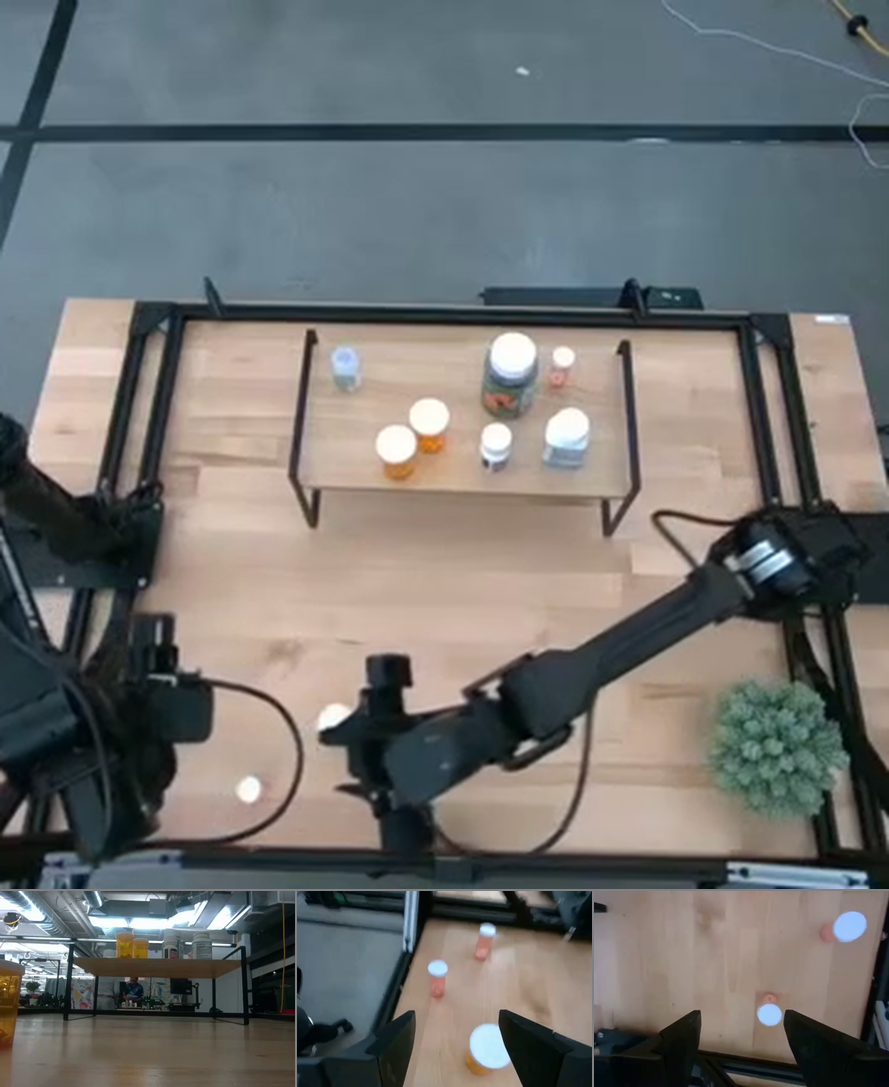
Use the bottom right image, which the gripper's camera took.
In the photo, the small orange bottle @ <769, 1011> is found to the right of the gripper.
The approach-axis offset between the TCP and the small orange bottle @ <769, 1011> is 77 mm.
